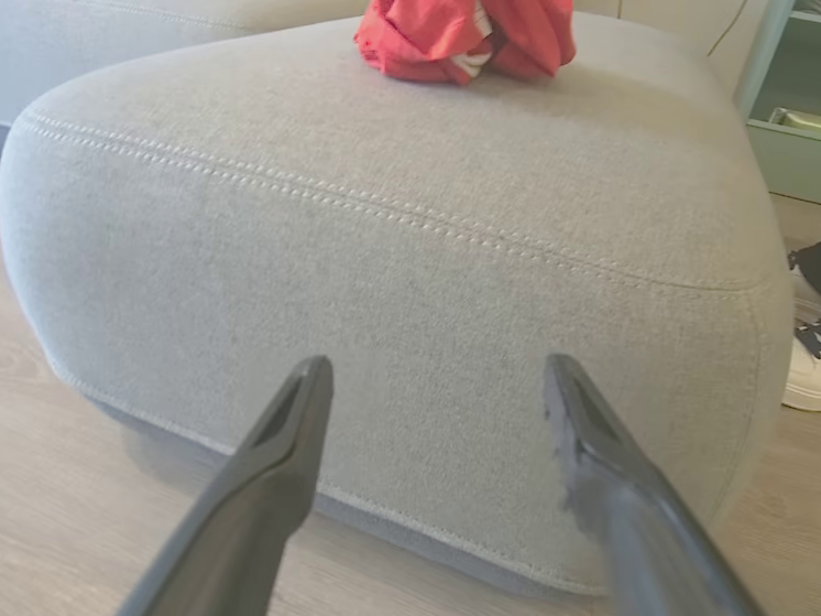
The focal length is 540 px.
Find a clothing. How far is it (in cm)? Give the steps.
Location: (424, 8)
Edges: (369, 5), (572, 5)
Size in the image = 572 - 369 = 203 px
Physical size ~ 14.1 cm
Distance from the camera = focal length * physical size / size in the image = 540 * 14.1 / 203 = 37.5 cm
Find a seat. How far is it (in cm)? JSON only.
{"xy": [413, 258], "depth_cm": 28.9}
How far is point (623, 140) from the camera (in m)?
0.349
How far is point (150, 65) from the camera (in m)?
0.400
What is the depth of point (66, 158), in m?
0.345
